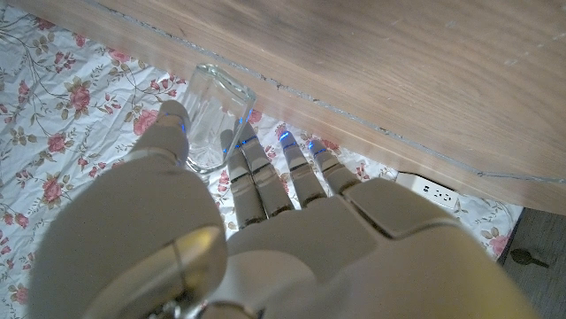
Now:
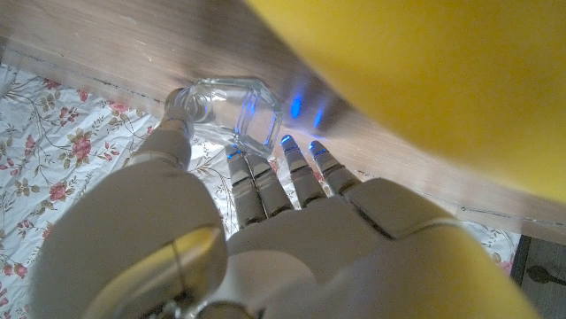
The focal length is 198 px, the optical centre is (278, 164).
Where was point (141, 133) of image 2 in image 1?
[143, 86]
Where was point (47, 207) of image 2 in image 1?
[46, 158]
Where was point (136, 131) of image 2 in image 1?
[138, 84]
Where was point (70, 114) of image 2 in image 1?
[66, 60]
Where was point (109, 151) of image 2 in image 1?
[109, 103]
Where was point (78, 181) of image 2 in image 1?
[77, 133]
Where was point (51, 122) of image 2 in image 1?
[46, 68]
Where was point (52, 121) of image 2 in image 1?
[47, 67]
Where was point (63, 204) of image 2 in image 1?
[62, 156]
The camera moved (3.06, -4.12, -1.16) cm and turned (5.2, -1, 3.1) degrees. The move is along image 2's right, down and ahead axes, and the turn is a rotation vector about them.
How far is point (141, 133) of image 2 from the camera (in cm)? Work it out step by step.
In image 1: (143, 86)
Lens distortion: small, but non-square pixels can throw off triangulation
Estimated depth ≈ 56.2 cm
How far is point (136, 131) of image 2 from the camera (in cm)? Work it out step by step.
In image 1: (138, 84)
Lens distortion: small, but non-square pixels can throw off triangulation
Estimated depth ≈ 56.1 cm
